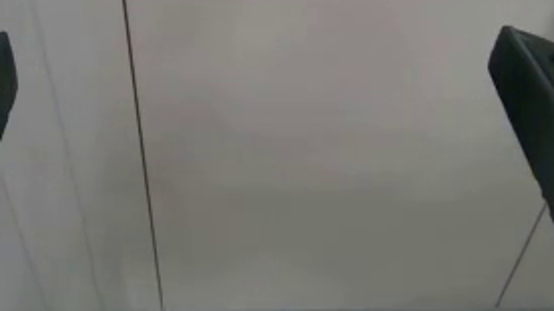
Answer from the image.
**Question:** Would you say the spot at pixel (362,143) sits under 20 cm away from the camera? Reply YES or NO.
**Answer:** NO.

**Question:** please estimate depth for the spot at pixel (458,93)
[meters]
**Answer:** About 0.559 m from the camera.

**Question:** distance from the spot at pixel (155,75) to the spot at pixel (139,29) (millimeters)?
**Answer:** Approximately 49 mm.

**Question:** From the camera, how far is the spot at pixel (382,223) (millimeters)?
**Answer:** 697 mm, roughly.

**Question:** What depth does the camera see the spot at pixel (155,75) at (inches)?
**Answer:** Somewhere near 21.0 in.

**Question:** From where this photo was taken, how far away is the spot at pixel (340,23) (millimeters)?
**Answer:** It's roughly 498 mm from the lens.

